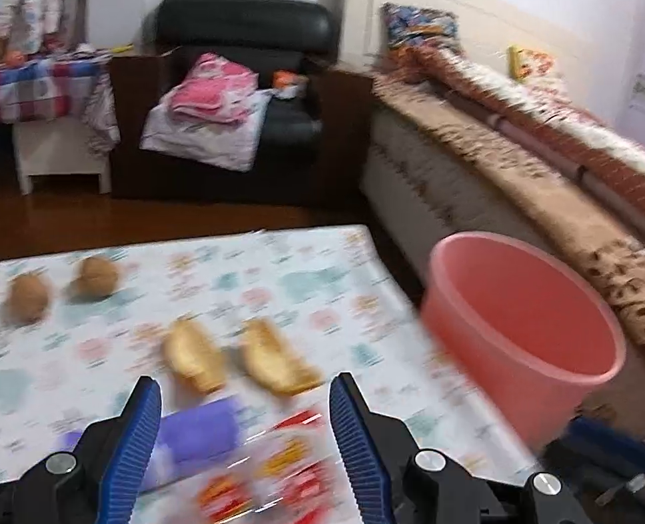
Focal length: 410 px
the black armchair at pixel (246,29) → pixel (180,233) length = 99cm.
depth reading for pixel (142,56) = 113cm.
nearest to cam (pixel (180,233)|the black armchair at pixel (246,29)) = Pixel (180,233).
pixel (169,63) distance from pixel (485,40) = 163cm.
pixel (132,209) or pixel (251,11) in front = Pixel (132,209).
pixel (169,63) depth from viewpoint = 128cm.
